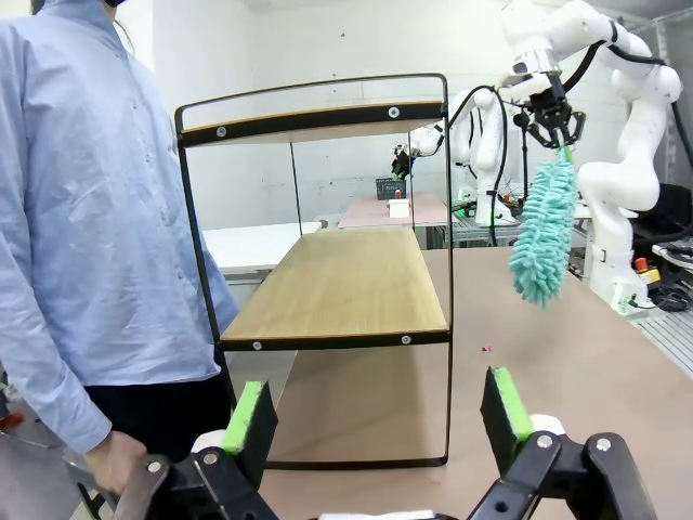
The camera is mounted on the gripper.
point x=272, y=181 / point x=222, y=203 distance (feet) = 3.5
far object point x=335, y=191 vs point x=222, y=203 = point x=335, y=191
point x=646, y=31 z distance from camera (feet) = 8.6
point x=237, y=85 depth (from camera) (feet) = 9.3
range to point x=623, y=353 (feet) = 1.6
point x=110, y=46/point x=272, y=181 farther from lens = point x=272, y=181
